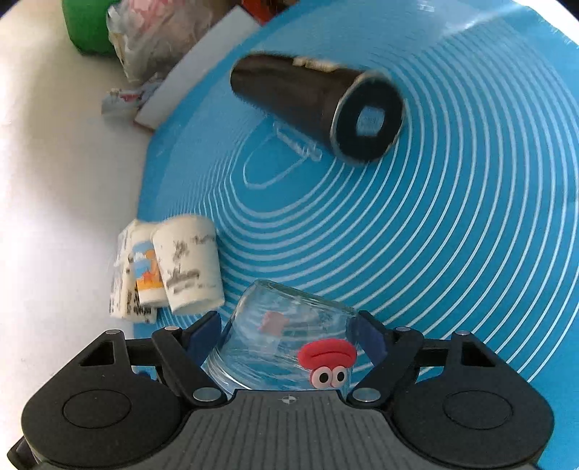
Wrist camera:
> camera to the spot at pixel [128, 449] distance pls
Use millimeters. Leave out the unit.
34
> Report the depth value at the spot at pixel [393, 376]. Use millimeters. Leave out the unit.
64
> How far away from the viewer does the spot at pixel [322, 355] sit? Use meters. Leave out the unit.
0.107
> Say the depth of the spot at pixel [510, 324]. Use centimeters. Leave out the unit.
10.9
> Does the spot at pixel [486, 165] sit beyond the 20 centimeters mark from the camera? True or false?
false
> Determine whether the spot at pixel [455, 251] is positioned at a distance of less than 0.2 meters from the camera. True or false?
true
